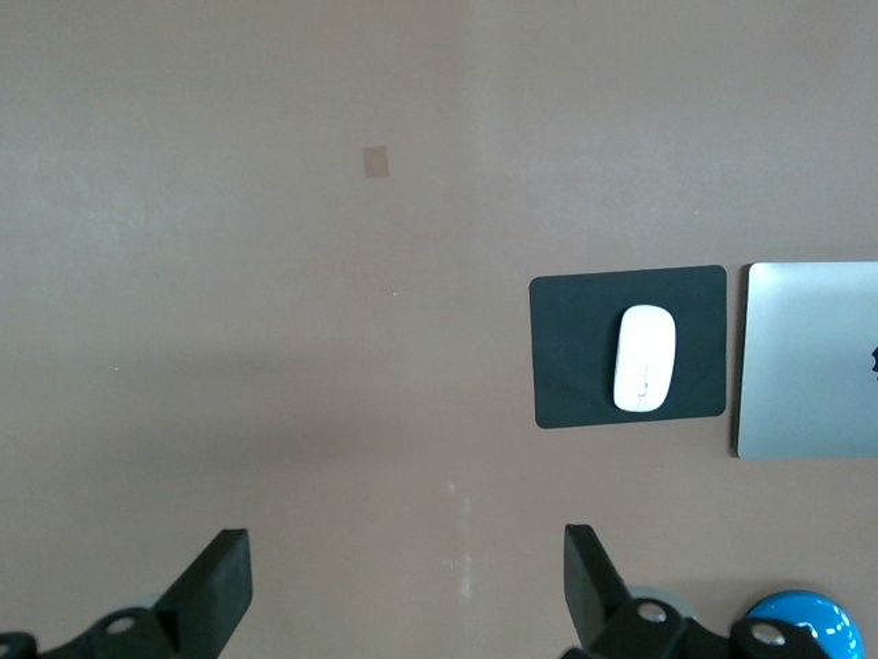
longest side of the mouse: 11 cm.
the mouse real width: 6 cm.
the mouse distance from viewpoint: 55 cm.
